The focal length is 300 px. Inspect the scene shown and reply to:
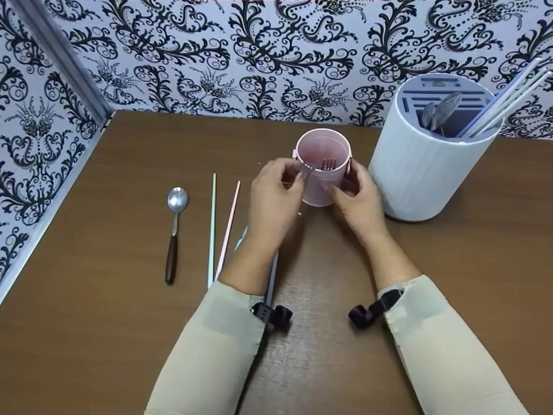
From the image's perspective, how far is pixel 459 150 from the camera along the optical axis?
1.252 ft

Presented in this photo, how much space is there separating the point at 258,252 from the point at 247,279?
3.8 centimetres

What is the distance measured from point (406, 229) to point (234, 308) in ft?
1.138

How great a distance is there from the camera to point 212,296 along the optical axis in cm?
39.0

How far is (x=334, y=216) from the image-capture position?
0.562 metres

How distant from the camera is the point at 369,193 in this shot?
1.592 ft

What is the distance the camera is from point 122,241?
55.4cm

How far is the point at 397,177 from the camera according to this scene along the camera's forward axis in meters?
0.473

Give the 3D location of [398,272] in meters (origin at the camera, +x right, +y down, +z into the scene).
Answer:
(0.181, 0.096, 0.438)

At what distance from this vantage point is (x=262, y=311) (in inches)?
15.86

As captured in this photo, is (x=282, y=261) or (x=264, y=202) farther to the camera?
(x=282, y=261)

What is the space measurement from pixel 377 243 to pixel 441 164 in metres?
0.145

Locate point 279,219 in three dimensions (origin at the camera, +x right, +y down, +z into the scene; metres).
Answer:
(0.004, 0.017, 0.411)

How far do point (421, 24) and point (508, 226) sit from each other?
383mm

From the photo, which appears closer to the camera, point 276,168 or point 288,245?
point 276,168

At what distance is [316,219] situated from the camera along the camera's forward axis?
1.846 feet

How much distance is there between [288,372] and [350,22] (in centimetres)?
55.3

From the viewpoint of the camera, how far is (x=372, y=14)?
1.532ft

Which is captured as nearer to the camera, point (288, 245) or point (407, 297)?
point (407, 297)

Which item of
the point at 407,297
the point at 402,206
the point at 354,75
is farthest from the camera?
the point at 354,75

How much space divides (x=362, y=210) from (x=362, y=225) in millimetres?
25

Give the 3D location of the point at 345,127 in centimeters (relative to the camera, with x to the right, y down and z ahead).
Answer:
(16.2, -18.6, 69.4)

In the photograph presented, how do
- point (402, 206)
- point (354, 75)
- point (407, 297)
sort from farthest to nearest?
point (354, 75), point (402, 206), point (407, 297)
